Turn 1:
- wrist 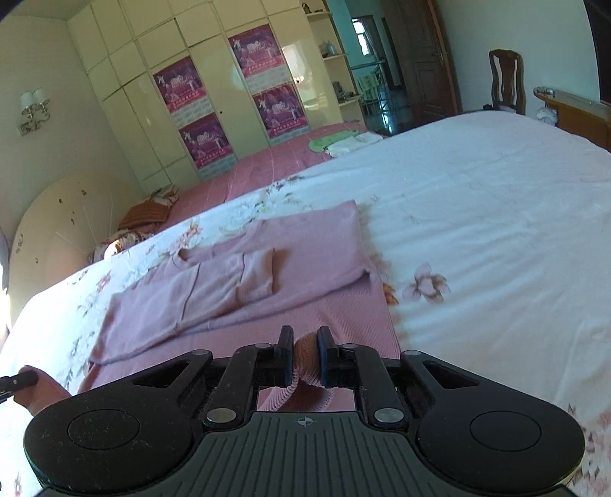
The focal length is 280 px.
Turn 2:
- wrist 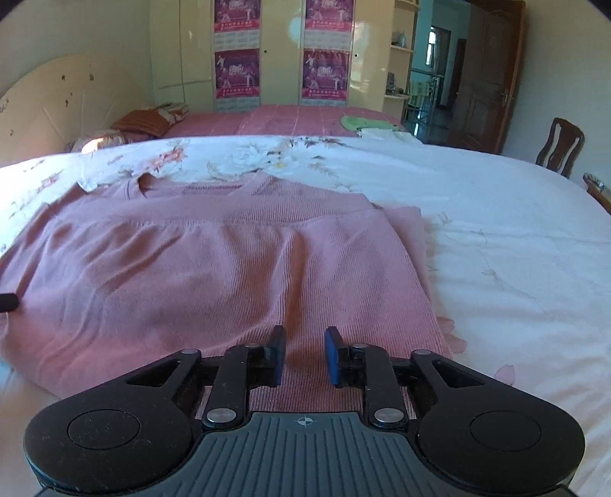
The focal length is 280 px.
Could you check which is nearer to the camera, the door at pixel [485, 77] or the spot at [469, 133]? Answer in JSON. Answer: {"estimate": "door at pixel [485, 77]"}
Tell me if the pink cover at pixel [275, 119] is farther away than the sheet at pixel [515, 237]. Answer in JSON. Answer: {"estimate": true}
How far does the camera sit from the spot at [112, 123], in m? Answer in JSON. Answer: {"estimate_m": 1.49}
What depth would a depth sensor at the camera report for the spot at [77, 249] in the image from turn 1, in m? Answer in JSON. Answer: {"estimate_m": 1.38}
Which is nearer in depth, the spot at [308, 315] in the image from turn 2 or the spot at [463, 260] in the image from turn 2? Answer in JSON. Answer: {"estimate": "spot at [308, 315] in the image from turn 2"}
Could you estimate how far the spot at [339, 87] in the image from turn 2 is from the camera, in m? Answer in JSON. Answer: {"estimate_m": 2.17}
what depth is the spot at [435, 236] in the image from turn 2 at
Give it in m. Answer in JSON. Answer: {"estimate_m": 0.28}
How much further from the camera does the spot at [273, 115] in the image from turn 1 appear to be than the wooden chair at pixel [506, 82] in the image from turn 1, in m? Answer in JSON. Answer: {"estimate_m": 0.86}
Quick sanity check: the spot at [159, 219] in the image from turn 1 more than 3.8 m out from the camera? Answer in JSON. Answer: {"estimate": false}
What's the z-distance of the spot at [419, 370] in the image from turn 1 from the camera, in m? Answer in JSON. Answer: {"estimate_m": 0.08}
